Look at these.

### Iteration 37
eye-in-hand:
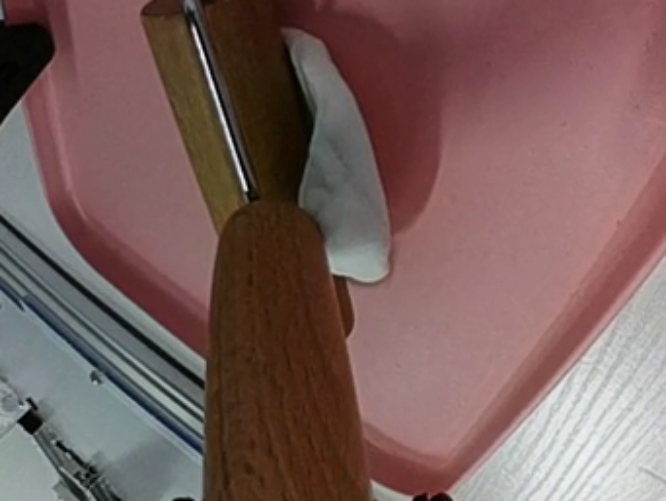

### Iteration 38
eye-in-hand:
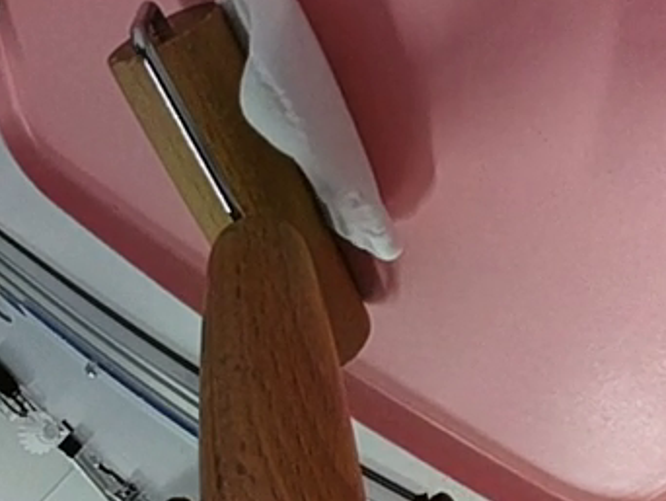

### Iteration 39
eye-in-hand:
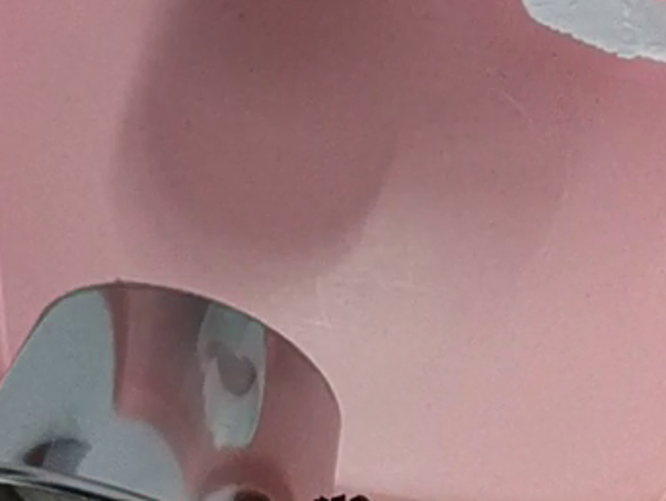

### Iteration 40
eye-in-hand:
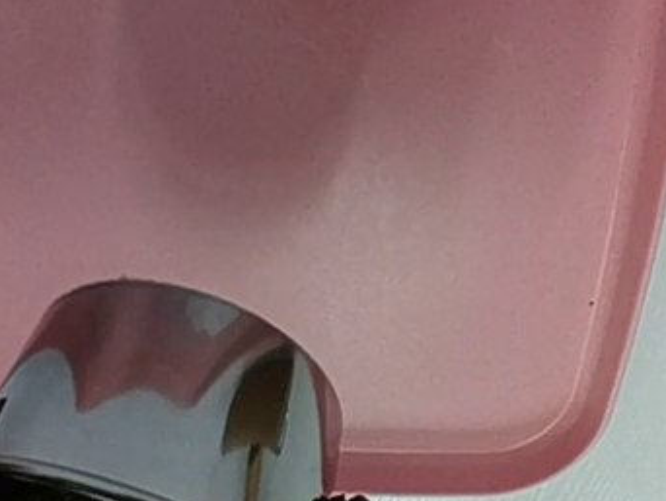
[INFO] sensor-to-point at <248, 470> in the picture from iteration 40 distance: 8.1cm.
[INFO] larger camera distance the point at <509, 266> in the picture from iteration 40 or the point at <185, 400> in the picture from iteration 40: The point at <509, 266> in the picture from iteration 40.
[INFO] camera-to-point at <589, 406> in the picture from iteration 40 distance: 19.5cm.
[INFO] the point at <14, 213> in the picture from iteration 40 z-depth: 17.8cm.
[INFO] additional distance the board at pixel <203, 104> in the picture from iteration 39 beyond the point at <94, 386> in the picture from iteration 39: 6.2cm.
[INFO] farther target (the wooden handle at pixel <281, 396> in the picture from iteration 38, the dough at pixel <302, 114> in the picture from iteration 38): The dough.
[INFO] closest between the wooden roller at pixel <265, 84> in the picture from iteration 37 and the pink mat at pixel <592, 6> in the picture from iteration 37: The pink mat.
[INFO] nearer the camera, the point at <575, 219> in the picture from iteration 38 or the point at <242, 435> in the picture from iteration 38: The point at <242, 435> in the picture from iteration 38.
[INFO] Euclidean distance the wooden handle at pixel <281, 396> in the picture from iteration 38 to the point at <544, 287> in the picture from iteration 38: 8.3cm.
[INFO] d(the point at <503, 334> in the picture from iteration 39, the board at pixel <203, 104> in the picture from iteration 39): 8.9cm.
